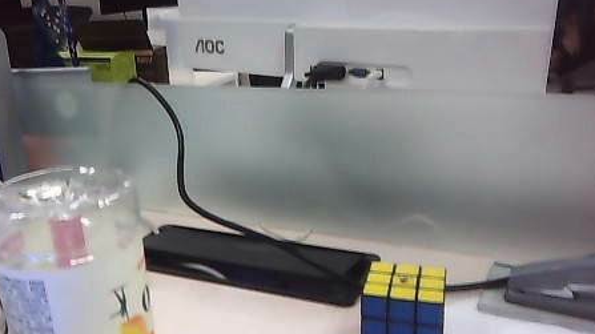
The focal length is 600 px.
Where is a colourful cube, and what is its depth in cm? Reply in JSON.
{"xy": [402, 304], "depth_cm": 43.1}
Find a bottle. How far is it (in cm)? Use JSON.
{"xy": [59, 226], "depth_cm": 23.7}
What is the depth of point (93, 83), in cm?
75.0
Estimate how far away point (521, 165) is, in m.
0.566
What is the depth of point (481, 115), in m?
0.567
